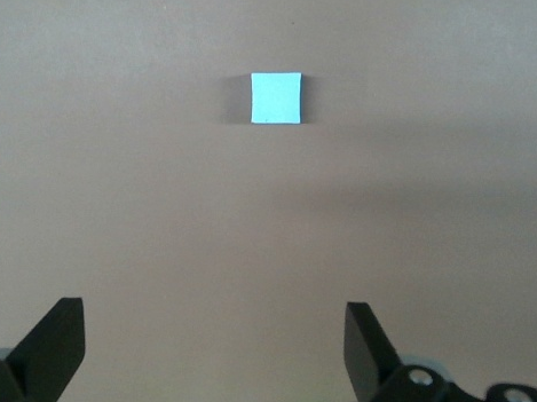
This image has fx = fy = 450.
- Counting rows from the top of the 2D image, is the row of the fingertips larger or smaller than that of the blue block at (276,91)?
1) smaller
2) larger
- 2
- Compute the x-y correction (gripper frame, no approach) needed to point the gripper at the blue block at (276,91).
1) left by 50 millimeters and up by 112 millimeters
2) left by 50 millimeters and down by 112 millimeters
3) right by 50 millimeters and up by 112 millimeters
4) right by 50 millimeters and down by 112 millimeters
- 3
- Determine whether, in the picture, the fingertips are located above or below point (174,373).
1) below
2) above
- 2
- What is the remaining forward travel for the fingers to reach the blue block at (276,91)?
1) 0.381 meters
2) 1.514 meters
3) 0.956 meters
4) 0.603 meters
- 1
